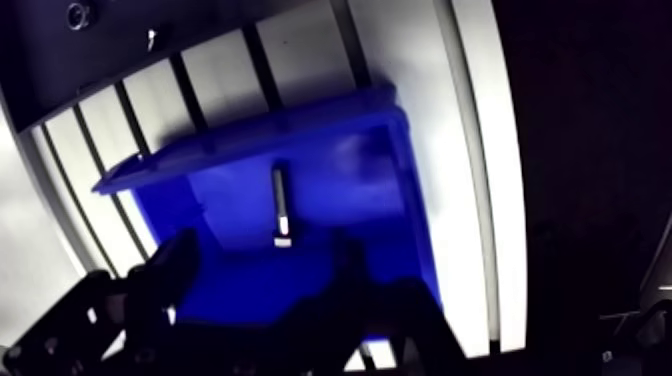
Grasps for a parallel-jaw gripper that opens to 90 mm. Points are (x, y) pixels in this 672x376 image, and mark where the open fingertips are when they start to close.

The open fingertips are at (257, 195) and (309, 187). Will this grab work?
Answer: Yes

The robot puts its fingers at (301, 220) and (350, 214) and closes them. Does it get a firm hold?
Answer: No

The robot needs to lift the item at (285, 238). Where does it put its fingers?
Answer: [[260, 202], [308, 198]]

